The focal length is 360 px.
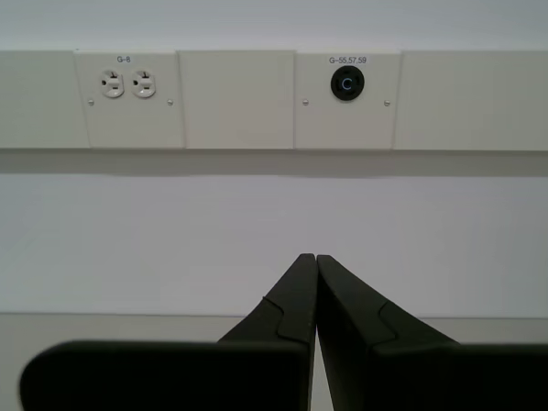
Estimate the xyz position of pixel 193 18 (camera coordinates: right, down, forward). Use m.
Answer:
(-0.098, -0.228, 0.433)

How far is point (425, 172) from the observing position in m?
0.507

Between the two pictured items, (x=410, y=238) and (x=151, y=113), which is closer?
(x=151, y=113)

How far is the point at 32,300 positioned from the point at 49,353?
0.697 m

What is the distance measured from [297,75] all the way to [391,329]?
15.97 inches

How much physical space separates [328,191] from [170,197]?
23.3cm

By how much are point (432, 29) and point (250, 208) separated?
0.336 metres

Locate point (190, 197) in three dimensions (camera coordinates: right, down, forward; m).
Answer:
(-0.123, -0.011, 0.529)

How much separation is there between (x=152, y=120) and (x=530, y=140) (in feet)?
1.611

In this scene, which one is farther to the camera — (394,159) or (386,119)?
(394,159)

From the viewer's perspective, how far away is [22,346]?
1.761 feet

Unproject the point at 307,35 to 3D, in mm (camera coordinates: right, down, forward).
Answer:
(41, -210, 434)

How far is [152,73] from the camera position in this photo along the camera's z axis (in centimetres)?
42.8

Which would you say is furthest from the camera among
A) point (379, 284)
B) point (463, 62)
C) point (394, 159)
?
point (379, 284)

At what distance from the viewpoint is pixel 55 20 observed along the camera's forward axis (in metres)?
0.439

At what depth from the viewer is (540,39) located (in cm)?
42.6

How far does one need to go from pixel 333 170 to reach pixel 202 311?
318 millimetres

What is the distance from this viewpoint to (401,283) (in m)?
0.569

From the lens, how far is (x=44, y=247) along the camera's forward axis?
56.5 cm

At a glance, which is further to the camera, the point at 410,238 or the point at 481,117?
the point at 410,238

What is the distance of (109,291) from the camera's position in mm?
590

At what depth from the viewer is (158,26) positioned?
0.437 metres

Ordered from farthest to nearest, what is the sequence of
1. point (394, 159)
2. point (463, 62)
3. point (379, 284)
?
point (379, 284)
point (394, 159)
point (463, 62)
